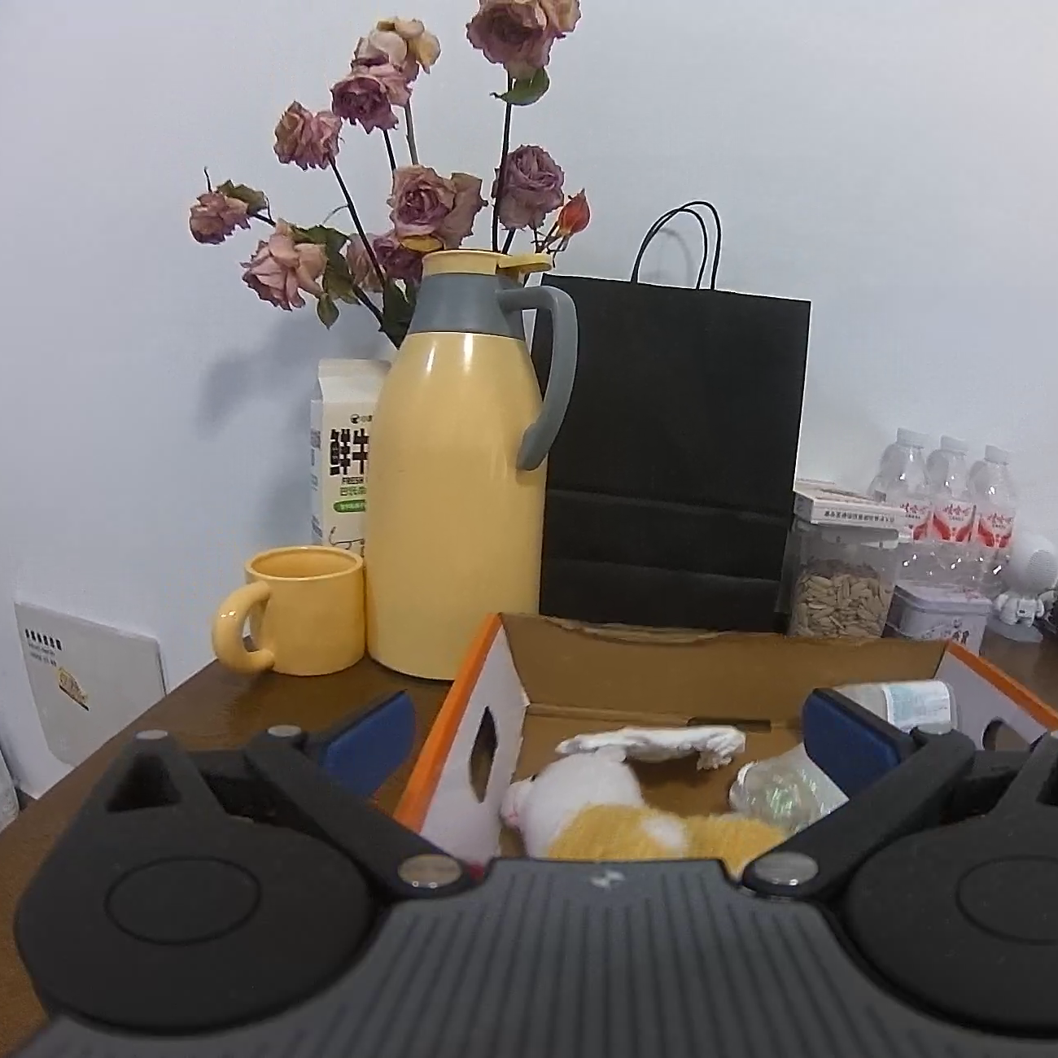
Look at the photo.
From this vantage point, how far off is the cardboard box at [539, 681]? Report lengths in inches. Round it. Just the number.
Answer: 16
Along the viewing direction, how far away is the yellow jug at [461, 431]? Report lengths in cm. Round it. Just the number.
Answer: 40
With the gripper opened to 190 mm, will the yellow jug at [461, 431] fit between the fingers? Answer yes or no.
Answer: yes
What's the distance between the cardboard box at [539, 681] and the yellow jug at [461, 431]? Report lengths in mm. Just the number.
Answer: 175
